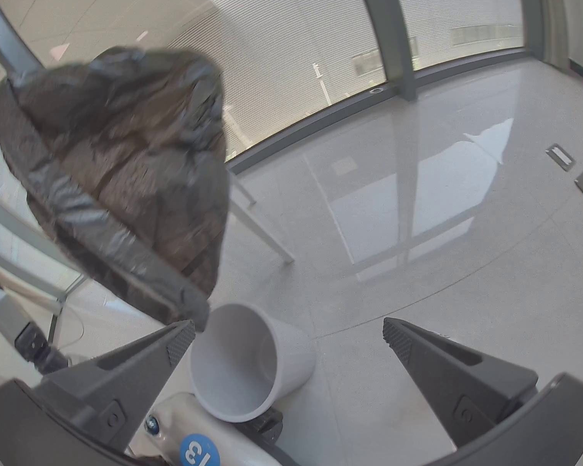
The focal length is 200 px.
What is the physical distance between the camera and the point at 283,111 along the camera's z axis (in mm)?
928

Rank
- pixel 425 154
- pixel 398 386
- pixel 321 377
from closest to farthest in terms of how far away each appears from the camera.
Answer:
pixel 398 386 → pixel 321 377 → pixel 425 154

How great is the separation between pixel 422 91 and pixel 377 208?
81.1cm

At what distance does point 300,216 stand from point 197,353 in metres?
0.543

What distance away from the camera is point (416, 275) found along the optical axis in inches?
18.42

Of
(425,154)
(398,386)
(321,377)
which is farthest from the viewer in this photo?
(425,154)

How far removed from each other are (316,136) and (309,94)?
0.224 m

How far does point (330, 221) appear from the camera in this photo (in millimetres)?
667

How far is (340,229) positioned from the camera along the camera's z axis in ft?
2.090

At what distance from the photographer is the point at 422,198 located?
0.557 metres

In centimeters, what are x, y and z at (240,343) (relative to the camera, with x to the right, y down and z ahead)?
(-13.1, 29.2, 47.6)

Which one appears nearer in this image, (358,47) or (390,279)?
(390,279)

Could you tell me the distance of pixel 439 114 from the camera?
682mm

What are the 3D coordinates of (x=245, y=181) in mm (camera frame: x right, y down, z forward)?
(-246, -272, 1023)

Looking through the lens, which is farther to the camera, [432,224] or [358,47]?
[358,47]

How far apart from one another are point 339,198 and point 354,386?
1.901 ft

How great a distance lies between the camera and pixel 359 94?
35.01 inches

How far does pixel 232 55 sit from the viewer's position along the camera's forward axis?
663 millimetres

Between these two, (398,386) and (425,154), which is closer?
(398,386)

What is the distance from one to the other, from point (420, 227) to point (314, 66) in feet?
2.827

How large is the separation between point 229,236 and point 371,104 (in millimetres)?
975

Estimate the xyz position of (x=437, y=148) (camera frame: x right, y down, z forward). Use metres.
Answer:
(0.556, -0.314, 0.612)

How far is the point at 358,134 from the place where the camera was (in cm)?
83.2
